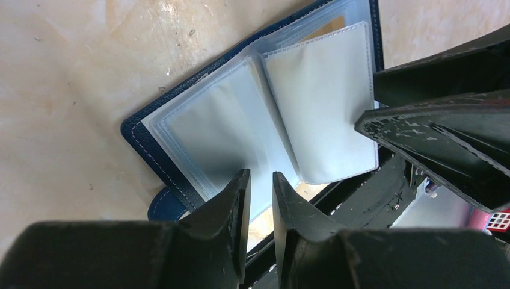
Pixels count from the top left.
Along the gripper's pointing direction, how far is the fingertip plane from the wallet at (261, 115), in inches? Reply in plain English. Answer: About 1.0in.
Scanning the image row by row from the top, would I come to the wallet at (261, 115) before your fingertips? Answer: Yes.
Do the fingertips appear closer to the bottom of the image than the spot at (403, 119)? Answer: Yes.
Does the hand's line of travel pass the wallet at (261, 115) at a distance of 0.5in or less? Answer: no
